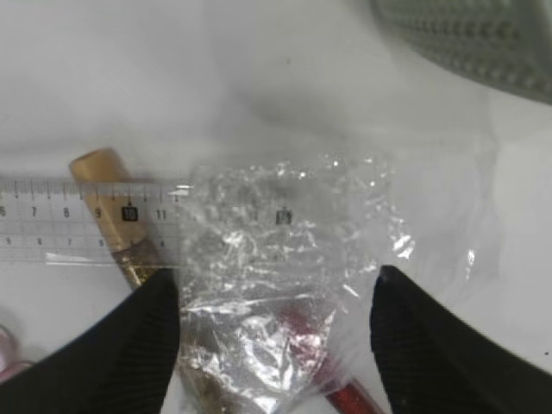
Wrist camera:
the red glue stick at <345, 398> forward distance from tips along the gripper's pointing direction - 2.9 centimetres
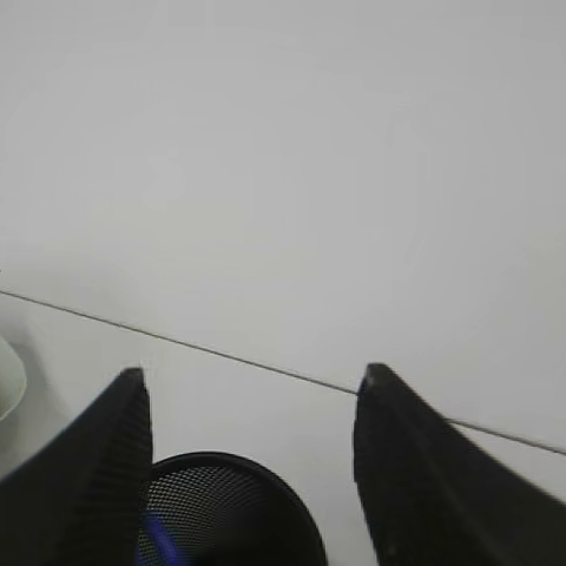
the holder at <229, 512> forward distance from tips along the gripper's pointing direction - 5.0 centimetres
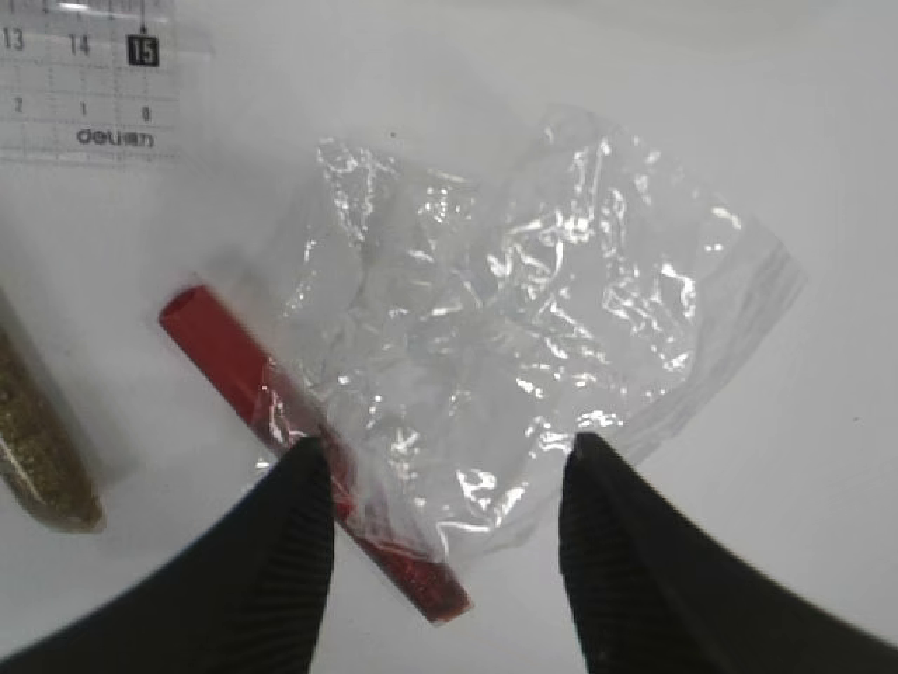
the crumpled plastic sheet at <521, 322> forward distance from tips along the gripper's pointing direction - 7.4 centimetres
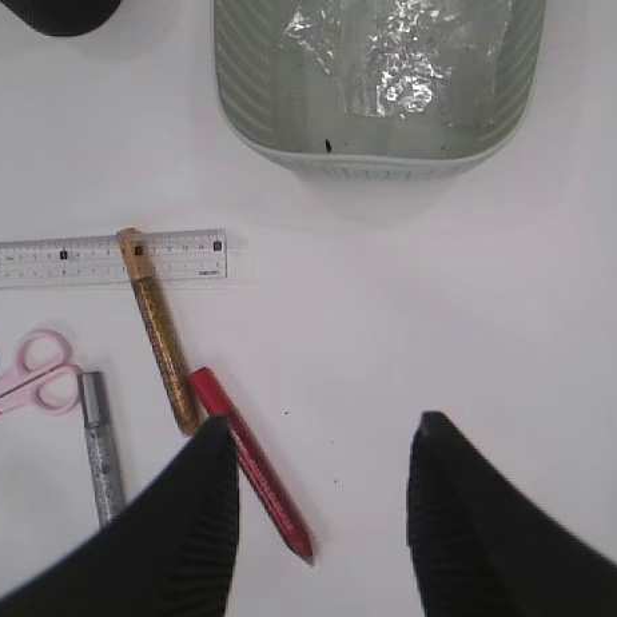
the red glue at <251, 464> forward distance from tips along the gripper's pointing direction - 21.2 centimetres
